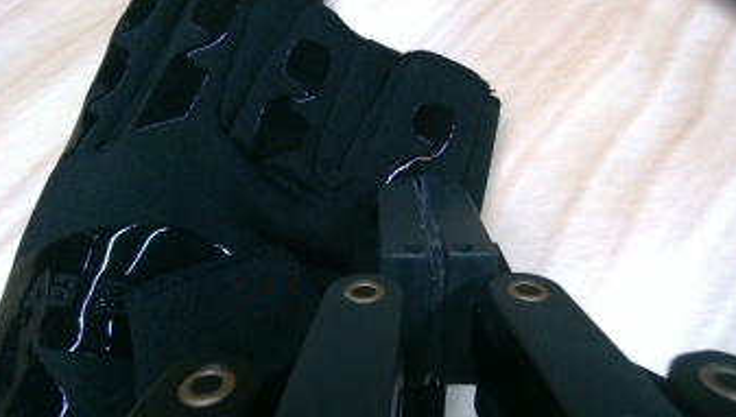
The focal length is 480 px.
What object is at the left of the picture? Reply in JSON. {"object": "glove"}
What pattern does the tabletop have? The tabletop has a pale, streaky wood-grain pattern.
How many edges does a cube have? A cube has 12 edges.
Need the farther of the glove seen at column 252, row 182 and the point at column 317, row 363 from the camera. The glove seen at column 252, row 182.
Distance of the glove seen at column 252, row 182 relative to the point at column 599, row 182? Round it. Looks like 3 inches.
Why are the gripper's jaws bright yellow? The gripper's jaws aren't yellow; they are black.
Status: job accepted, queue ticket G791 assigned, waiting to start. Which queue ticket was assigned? The assigned queue ticket is G791.
